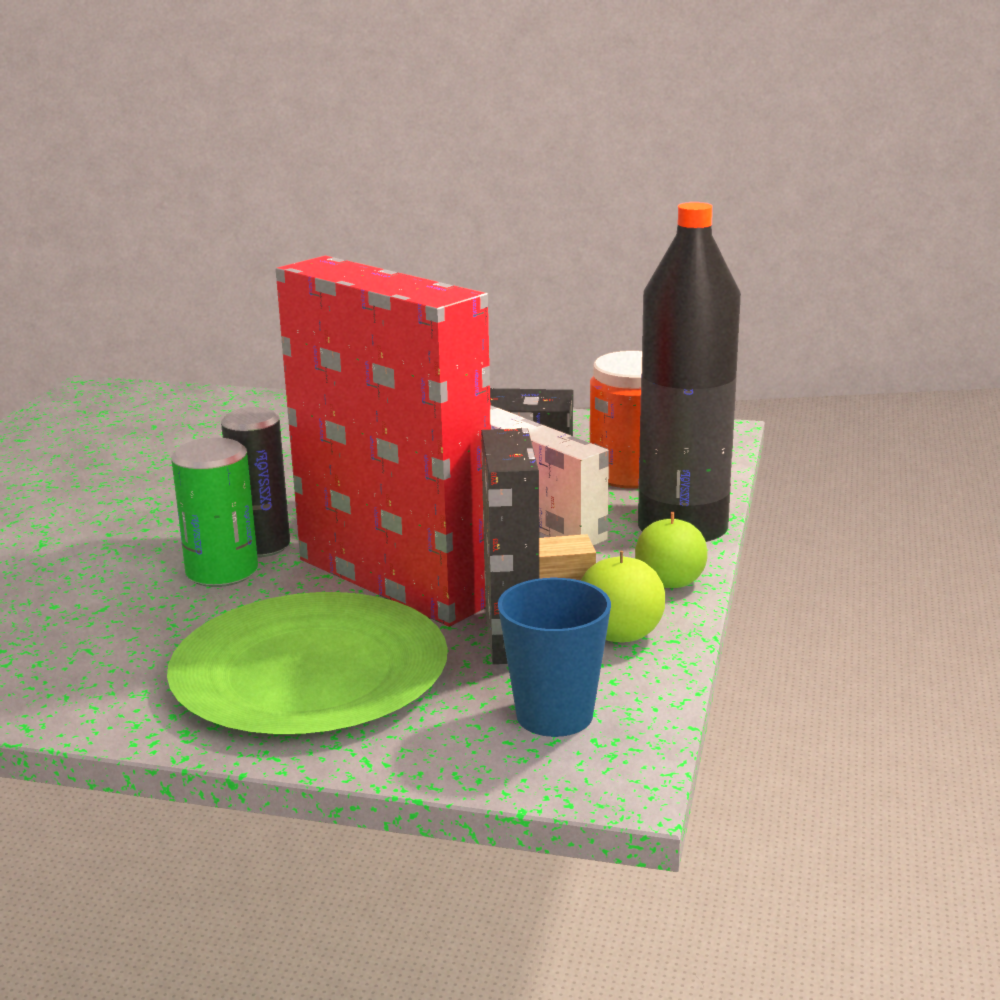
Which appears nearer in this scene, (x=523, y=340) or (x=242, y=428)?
(x=242, y=428)

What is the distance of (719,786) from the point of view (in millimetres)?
2219

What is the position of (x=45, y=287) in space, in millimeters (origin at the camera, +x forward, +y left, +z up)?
(3570, 1165, 545)

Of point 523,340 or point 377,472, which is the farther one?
point 523,340

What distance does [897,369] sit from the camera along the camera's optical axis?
386.4cm

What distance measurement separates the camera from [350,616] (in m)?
1.181

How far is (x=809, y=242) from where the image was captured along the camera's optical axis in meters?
3.696

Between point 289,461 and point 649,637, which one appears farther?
point 289,461

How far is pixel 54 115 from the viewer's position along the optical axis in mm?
3403

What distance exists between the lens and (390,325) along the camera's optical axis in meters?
1.111

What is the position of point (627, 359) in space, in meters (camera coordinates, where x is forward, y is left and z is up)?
(1.437, -0.132, 0.145)

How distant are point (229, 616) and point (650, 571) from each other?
0.356 meters

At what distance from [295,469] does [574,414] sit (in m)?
0.477

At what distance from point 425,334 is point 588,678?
296 millimetres

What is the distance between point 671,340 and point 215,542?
0.444 metres

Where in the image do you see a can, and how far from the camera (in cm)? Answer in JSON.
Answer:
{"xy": [263, 474], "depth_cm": 127.5}

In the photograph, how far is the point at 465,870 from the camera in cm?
204.1

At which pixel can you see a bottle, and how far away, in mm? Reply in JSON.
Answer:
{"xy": [689, 381], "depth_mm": 1255}

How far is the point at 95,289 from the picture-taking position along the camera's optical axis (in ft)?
11.756
